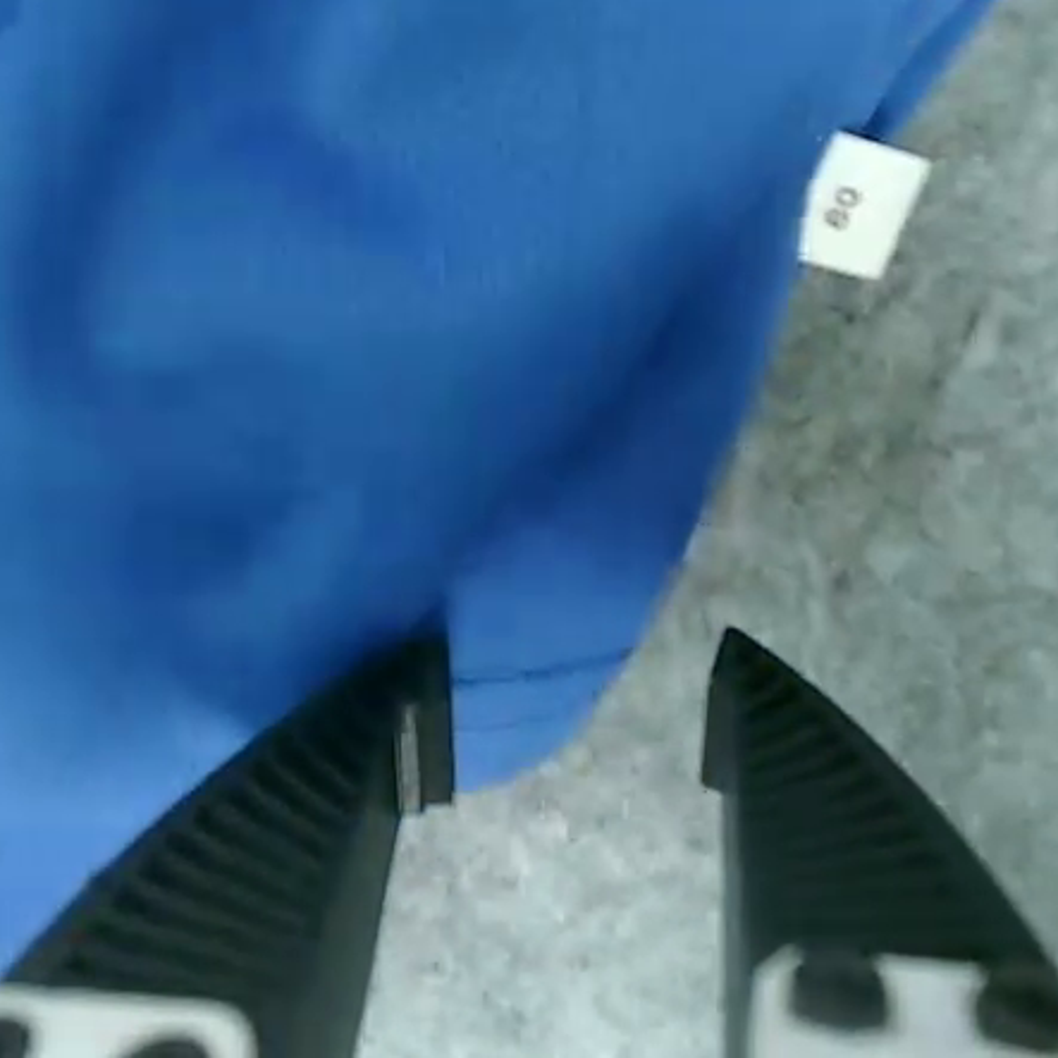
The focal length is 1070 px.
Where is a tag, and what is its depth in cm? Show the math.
Position in the image: (863, 208)
Opposite edges: (835, 270), (882, 145)
Size in pixels = sqrt((882 - 835)**2 + (270 - 145)**2) = 134 px
Physical size ~ 1.6 cm
Depth = focal length * physical size / size in pixels = 1070 * 1.6 / 134 = 12.8 cm
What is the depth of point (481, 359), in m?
0.126
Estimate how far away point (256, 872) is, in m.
0.093
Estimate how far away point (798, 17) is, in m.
0.113
